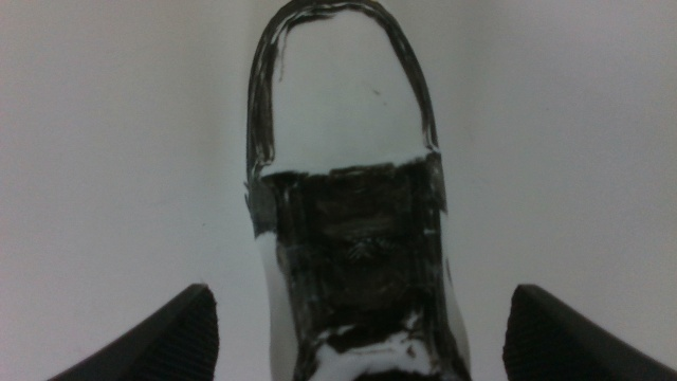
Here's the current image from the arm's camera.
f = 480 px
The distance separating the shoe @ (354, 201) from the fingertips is 1.3 inches.
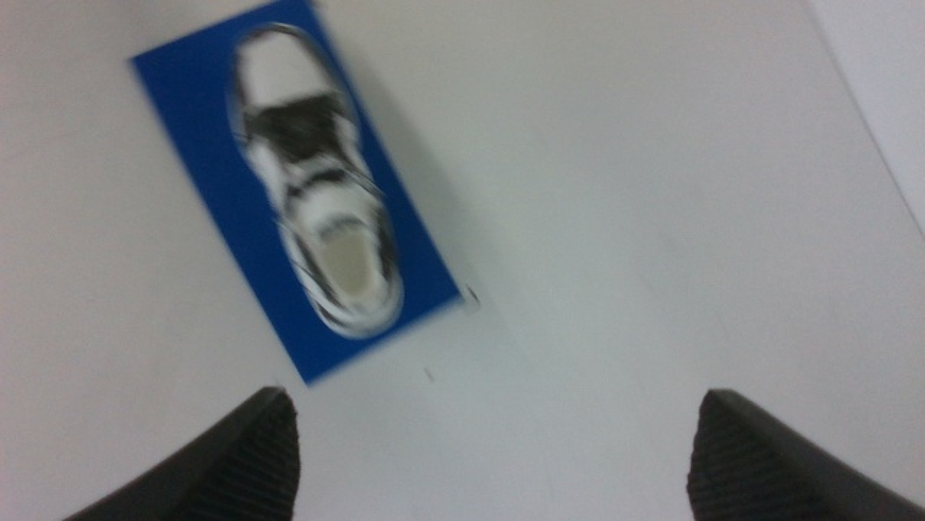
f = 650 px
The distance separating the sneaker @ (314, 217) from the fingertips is 8.0 inches.
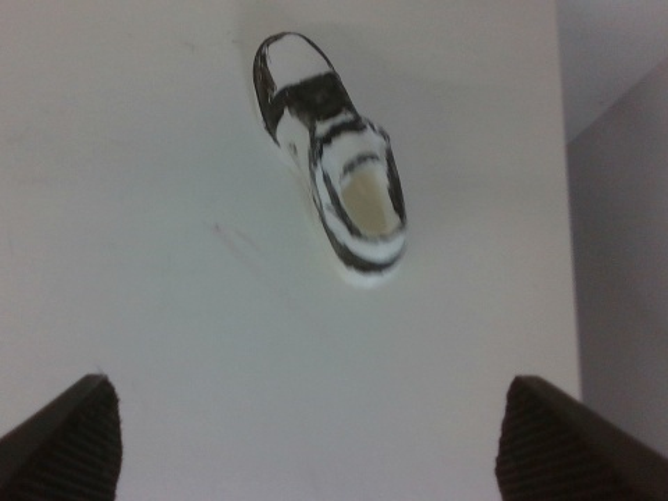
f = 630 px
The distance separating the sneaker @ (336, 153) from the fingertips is 9.2 inches.
